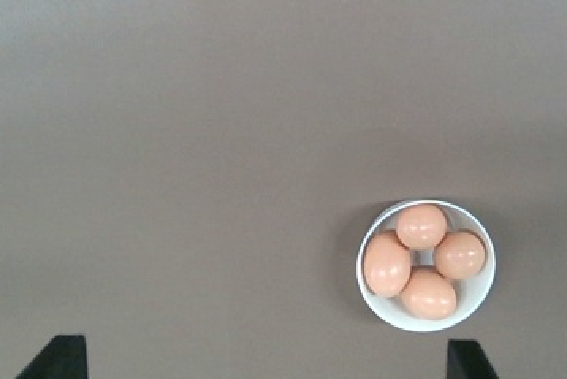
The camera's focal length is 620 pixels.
Are the gripper fingertips closer than 10 in to the bowl at 472,289?
no
Report fingertip-to-egg at 426,297 range. [inches] Leave out the unit.
14.7
